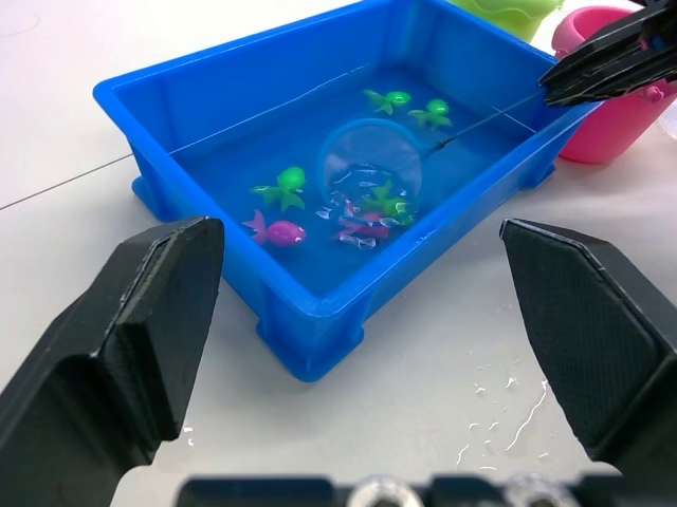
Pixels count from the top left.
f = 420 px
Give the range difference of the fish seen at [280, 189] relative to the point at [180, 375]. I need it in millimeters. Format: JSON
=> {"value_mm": 200}
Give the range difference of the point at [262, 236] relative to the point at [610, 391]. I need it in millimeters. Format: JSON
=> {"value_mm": 191}
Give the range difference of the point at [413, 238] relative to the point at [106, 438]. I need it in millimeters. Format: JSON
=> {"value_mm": 136}
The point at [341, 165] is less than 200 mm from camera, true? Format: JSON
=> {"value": false}
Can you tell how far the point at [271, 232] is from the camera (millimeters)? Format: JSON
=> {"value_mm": 252}
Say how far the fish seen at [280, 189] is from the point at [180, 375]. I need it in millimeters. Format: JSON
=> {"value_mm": 210}
